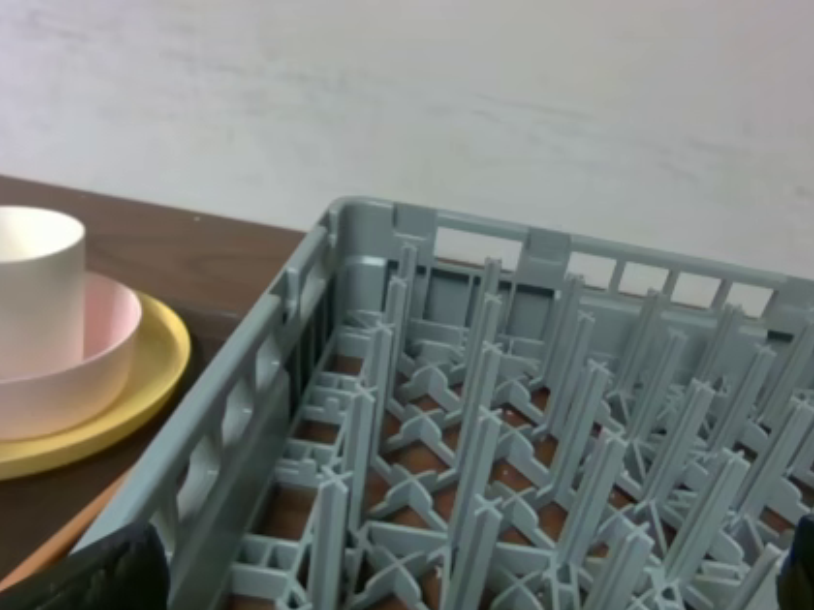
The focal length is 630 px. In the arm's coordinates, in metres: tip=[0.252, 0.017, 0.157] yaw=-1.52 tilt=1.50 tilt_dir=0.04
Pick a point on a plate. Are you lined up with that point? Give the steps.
Plate: at (140, 378)
Where the gripper would land if it went straight down: below the picture
Error right in the picture ~ -0.171 m
Error up in the picture ~ 0.245 m
Picture right, in the arm's axes = (cos(yaw), sin(yaw)) = (cos(-1.52), sin(-1.52)) = (0.051, -0.999)
Picture up, in the arm's axes = (-sin(yaw), cos(yaw)) = (0.999, 0.051)
Move = error right * picture right + error up * picture up = -0.171 * (0.051, -0.999) + 0.245 * (0.999, 0.051) = (0.236, 0.183) m
Goal = tip + move = (0.252, 0.017) + (0.236, 0.183) = (0.488, 0.200) m
Length of the move = sqrt(0.236**2 + 0.183**2) = 0.299 m
Lined up (within 0.02 m)? 0.299 >= 0.02, so no
